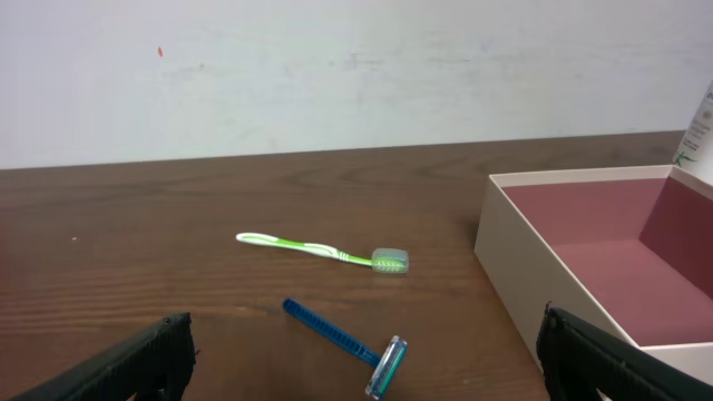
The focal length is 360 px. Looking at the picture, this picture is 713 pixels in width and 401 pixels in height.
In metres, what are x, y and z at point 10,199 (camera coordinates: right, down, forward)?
(-0.471, -0.002, 0.484)

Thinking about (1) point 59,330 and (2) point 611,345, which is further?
(1) point 59,330

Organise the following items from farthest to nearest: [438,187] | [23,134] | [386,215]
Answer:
[23,134] > [438,187] > [386,215]

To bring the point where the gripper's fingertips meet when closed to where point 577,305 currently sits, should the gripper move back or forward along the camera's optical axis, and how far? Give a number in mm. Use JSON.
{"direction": "forward", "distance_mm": 130}

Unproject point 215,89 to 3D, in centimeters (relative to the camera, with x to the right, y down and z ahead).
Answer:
(-21.6, -16.8, 54.3)

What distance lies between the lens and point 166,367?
0.272 ft

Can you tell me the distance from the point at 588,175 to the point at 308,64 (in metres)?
0.399

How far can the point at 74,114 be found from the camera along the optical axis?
53.5 centimetres

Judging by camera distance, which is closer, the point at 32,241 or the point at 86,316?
the point at 86,316

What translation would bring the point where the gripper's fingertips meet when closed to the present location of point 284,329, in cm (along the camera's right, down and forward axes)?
(-6.1, 7.3, 20.5)

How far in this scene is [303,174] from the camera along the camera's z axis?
21.27 inches

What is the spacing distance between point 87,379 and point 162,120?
1.904 feet

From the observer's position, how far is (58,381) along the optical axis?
0.060 metres

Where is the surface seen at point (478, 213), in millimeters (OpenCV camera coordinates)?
(148, 15, 448)

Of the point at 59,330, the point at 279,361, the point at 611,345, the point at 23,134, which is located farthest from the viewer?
the point at 23,134

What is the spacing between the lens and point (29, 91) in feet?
1.681

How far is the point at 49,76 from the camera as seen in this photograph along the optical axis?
19.89 inches

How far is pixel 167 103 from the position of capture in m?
0.544

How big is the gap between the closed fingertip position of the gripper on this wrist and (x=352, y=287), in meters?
0.250

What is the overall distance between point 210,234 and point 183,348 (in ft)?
1.143

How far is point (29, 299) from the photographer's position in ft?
1.084

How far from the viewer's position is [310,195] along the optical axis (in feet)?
1.602

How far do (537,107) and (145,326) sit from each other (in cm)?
64.5

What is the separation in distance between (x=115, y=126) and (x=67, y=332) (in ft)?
1.194

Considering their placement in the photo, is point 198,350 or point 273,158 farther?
point 273,158

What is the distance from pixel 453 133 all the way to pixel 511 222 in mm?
356

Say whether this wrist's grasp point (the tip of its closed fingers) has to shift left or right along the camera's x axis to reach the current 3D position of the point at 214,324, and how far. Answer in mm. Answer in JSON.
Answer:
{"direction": "left", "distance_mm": 121}
